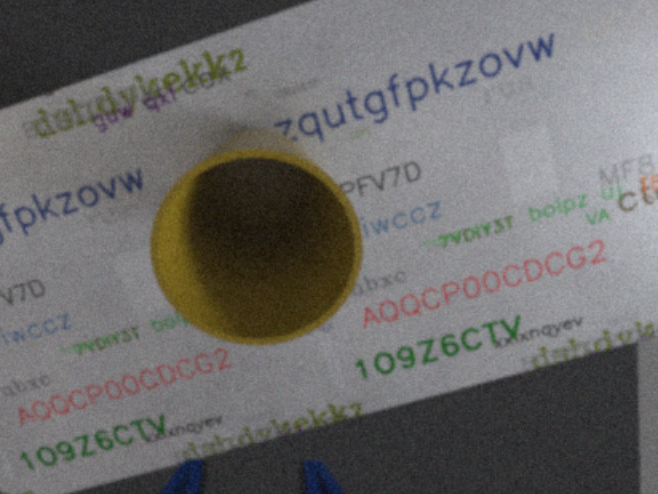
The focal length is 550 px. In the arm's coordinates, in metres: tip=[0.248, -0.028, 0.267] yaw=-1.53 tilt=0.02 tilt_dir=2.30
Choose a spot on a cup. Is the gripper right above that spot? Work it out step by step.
Cup: at (256, 242)
Spot straight below the gripper: (263, 184)
Offset right in the picture ≈ -0.003 m
Offset up in the picture ≈ -0.025 m
Picture right, in the arm's axes = (cos(yaw), sin(yaw)) = (cos(-1.53), sin(-1.53)) = (0.041, -0.999)
Picture up, in the arm's axes = (-sin(yaw), cos(yaw)) = (0.999, 0.041)
Move = offset right × picture right + offset up × picture up = -0.003 × (0.041, -0.999) + (-0.025) × (0.999, 0.041) = (-0.025, 0.002) m
Target = tip + move = (0.248, -0.028) + (-0.025, 0.002) = (0.223, -0.026) m
Length of the move = √((-0.025)² + 0.002²) = 0.025 m
Lined up (within 0.02 m)? 0.025 ≥ 0.02, so no
